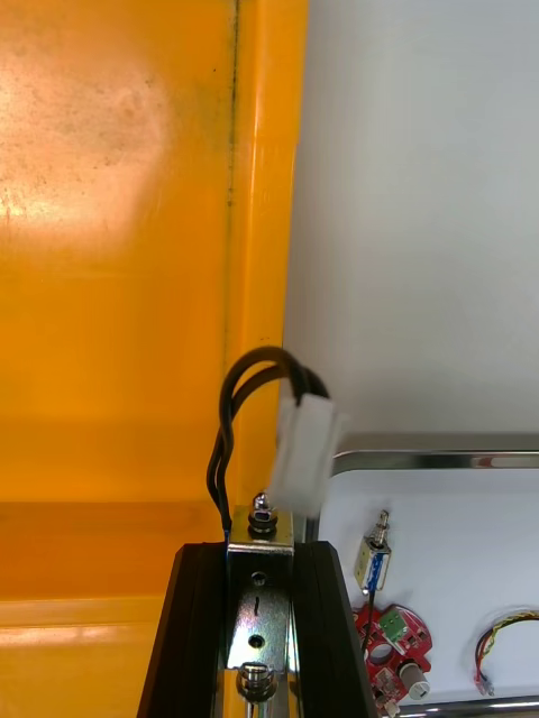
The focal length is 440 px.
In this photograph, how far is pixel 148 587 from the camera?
209 mm

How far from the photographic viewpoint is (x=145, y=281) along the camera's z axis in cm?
22.6

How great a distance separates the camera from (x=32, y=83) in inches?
7.72

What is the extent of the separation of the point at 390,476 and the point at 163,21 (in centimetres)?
26.9

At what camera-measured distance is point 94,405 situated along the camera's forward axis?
9.57 inches

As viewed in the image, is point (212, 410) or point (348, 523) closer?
point (212, 410)

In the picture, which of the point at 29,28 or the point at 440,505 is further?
the point at 440,505

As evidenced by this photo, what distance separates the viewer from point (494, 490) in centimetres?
28.4

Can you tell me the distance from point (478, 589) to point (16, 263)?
359 millimetres

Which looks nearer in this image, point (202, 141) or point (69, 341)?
point (202, 141)

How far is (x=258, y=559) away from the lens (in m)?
0.093

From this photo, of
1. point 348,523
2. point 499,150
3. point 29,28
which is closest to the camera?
point 29,28

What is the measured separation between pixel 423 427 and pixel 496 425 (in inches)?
1.88

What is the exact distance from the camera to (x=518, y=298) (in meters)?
0.250

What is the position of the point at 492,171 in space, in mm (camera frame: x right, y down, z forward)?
(122, -93, 229)

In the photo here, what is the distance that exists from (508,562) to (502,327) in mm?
171

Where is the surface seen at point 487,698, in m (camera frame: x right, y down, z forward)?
(0.179, 0.273, 0.341)

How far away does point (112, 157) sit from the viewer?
0.208 metres

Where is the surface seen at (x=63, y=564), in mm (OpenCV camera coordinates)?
(-98, 109, 219)

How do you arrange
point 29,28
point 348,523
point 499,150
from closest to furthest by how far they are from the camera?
point 29,28, point 499,150, point 348,523

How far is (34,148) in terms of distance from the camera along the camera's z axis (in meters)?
0.204

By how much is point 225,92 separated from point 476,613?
14.59 inches

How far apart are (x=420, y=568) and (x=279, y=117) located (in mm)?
290
